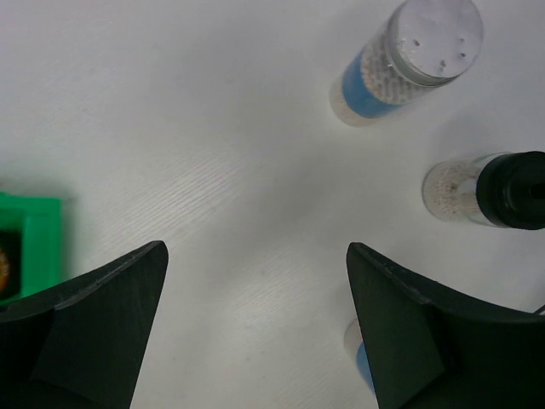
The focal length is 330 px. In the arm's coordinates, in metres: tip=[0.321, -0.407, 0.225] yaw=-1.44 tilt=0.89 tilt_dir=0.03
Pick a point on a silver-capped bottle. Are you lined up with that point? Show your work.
Silver-capped bottle: at (400, 64)
Going straight down, the gripper lands at: (240, 226)
Error right in the image ≈ 0.094 m
Error up in the image ≈ 0.109 m
Image right, in the arm's axes = (cos(yaw), sin(yaw)) = (cos(-1.44), sin(-1.44)) = (0.130, -0.991)
Image up, in the arm's axes = (-sin(yaw), cos(yaw)) = (0.991, 0.130)
Move = error right × image right + error up × image up = 0.094 × (0.130, -0.991) + 0.109 × (0.991, 0.130) = (0.120, -0.079) m
Goal = tip + move = (0.321, -0.407) + (0.120, -0.079) = (0.441, -0.486) m
Distance to move = √(0.120² + (-0.079)²) = 0.144 m
Lined up (within 0.02 m)? 0.144 ≥ 0.02, so no
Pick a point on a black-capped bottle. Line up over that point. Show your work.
Black-capped bottle: at (490, 189)
Going straight down, the gripper lands at: (240, 226)
Error right in the image ≈ 0.190 m
Error up in the image ≈ 0.034 m
Image right, in the arm's axes = (cos(yaw), sin(yaw)) = (cos(-1.44), sin(-1.44)) = (0.130, -0.991)
Image up, in the arm's axes = (-sin(yaw), cos(yaw)) = (0.991, 0.130)
Move = error right × image right + error up × image up = 0.190 × (0.130, -0.991) + 0.034 × (0.991, 0.130) = (0.058, -0.184) m
Goal = tip + move = (0.321, -0.407) + (0.058, -0.184) = (0.379, -0.591) m
Distance to move = √(0.058² + (-0.184)²) = 0.193 m
Lined up before moving (within 0.02 m)? 0.193 ≥ 0.02, so no
